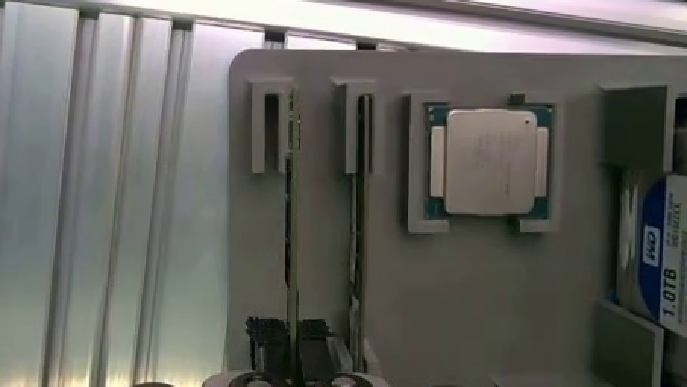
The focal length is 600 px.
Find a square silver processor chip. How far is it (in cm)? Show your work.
Position in the image: (489, 143)
Edges: (492, 110), (492, 214)
Apparent span = 214 - 110 = 104 px
True span ≈ 4.2 cm
Distance = focal length * true span / apparent span = 600 * 4.2 / 104 = 24.2 cm
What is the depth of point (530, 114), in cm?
24.0
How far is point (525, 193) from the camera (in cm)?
24.2
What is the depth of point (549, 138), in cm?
24.5
